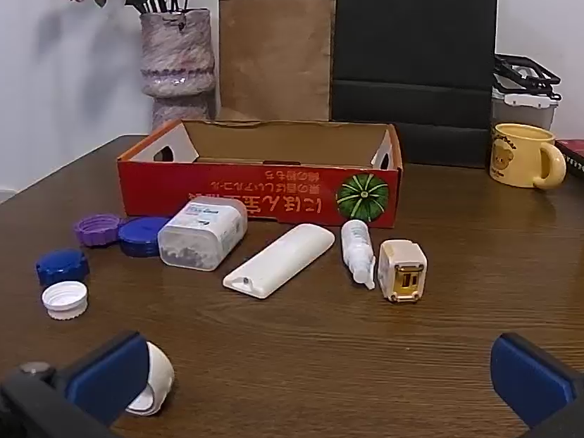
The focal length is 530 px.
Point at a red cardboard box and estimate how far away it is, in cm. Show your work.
Location: (326, 172)
Edges: (117, 165), (400, 176)
Span in the image = √((400 − 117)² + (176 − 165)²) = 283 px
Physical span ≈ 32.9 cm
Depth = focal length × physical span ÷ span in the image = 530 × 32.9 ÷ 283 = 61.6 cm
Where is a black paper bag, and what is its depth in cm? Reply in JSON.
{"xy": [416, 27], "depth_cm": 77.4}
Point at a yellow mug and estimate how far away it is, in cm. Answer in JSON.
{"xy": [525, 151], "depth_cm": 72.6}
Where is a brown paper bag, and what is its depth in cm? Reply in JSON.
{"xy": [275, 39], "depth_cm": 85.9}
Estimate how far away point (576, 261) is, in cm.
52.6
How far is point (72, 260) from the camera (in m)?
0.467
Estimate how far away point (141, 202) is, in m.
0.607
